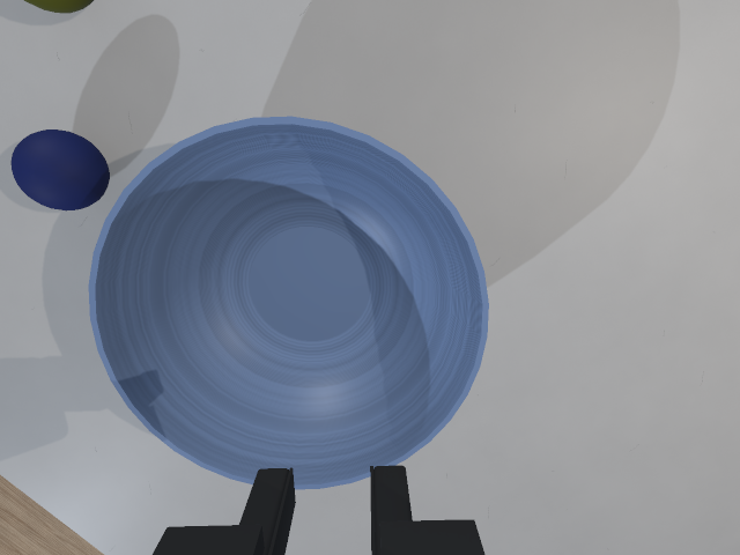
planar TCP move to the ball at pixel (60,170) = 0.145m left, 0.073m up.
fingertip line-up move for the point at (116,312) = 0.117m left, 0.005m up.
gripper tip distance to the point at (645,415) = 0.289m.
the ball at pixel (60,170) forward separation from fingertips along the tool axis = 0.130m.
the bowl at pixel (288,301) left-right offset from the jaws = 0.042m left.
